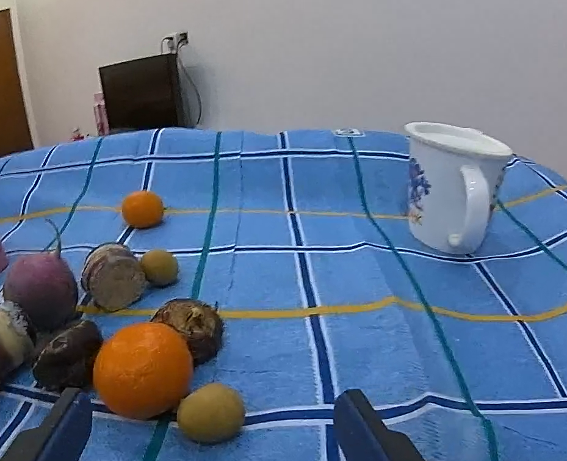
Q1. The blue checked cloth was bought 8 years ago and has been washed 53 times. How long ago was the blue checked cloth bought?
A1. 8 years ago

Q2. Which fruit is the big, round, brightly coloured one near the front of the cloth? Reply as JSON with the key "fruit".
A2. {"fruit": "orange"}

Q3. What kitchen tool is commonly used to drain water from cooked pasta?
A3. A colander

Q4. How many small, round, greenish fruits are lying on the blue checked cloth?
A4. Two

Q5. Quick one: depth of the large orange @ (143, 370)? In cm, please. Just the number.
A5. 14.0

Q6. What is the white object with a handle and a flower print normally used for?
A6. Holding drinks

